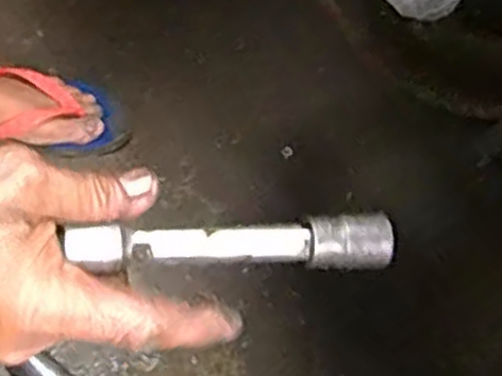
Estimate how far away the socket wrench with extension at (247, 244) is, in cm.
35.7
